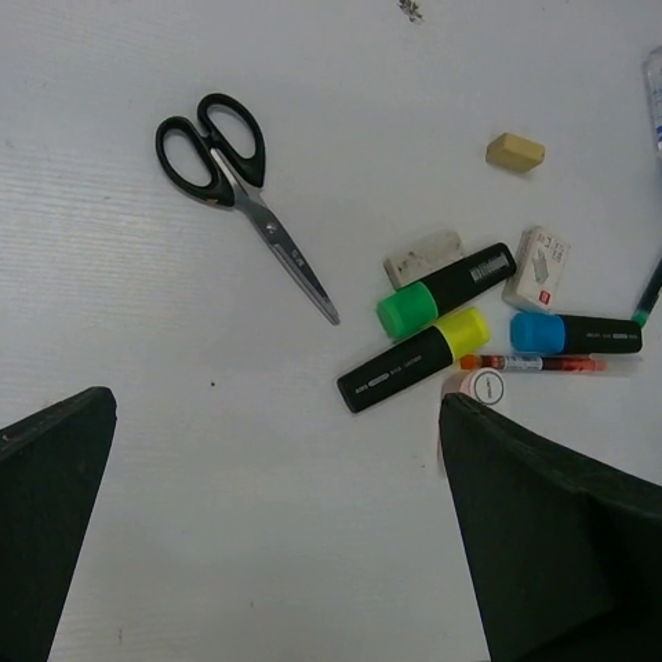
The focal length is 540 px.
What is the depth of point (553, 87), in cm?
40.0
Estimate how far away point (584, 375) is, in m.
0.380
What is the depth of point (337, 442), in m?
0.328
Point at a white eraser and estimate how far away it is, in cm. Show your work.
Position in the image: (530, 290)
Edges: (524, 309), (551, 232)
Apparent span = √((551 - 524)² + (309 - 232)²) = 82 px
Real span ≈ 5.8 cm
Depth = focal length · real span / apparent span = 540 · 5.8 / 82 = 38.2 cm
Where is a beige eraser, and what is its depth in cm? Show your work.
Position in the image: (512, 152)
Edges: (490, 144), (541, 161)
Apparent span = √((541 - 490)² + (161 - 144)²) = 54 px
Real span ≈ 3.6 cm
Depth = focal length · real span / apparent span = 540 · 3.6 / 54 = 36.0 cm
